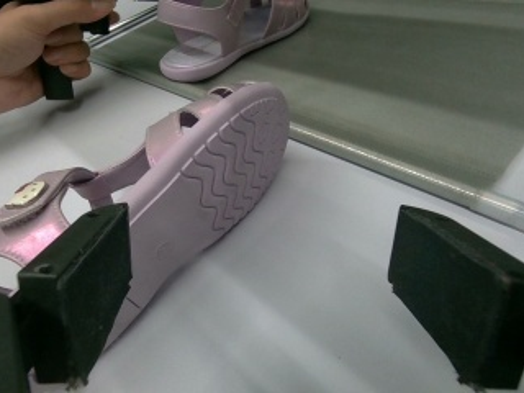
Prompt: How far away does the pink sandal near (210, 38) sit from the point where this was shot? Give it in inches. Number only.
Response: 13.0

